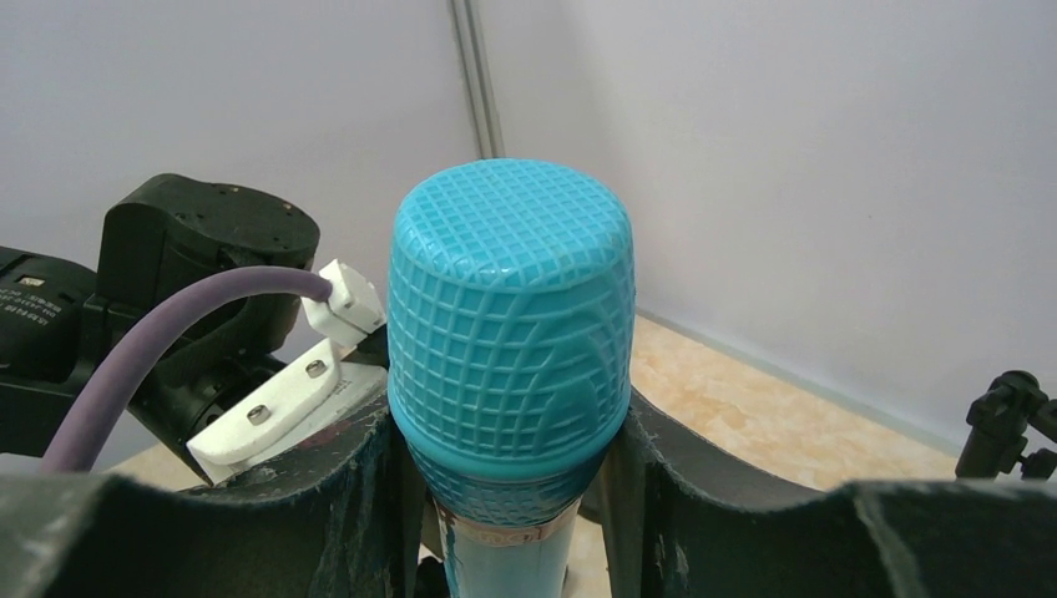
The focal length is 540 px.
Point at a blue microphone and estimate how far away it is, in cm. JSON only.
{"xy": [511, 261], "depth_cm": 7.2}
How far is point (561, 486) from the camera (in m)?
0.095
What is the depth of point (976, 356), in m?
0.456
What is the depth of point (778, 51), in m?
0.471
